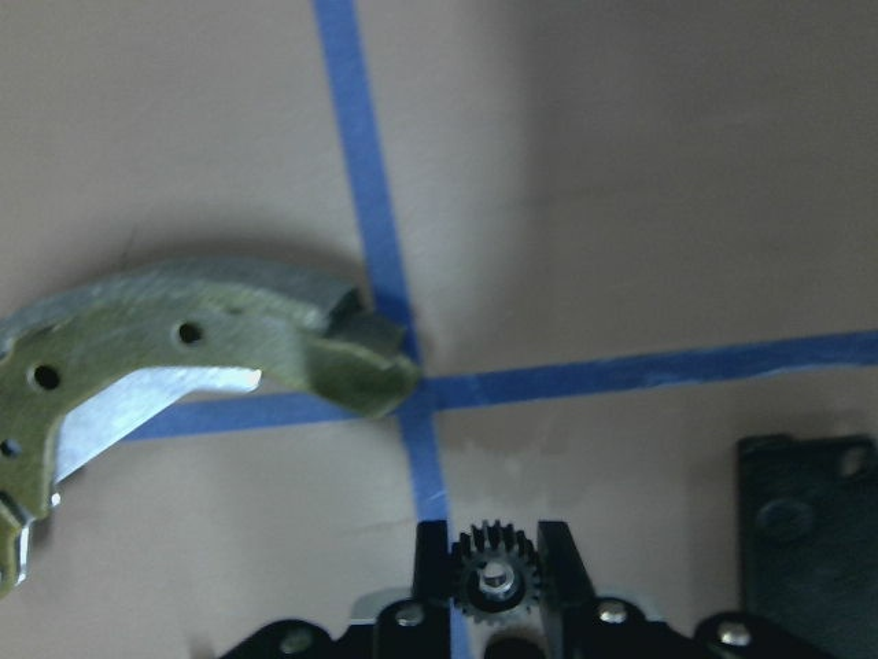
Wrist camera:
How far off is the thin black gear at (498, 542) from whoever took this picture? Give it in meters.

0.144 m.

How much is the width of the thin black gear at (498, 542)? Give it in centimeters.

1.8 cm.

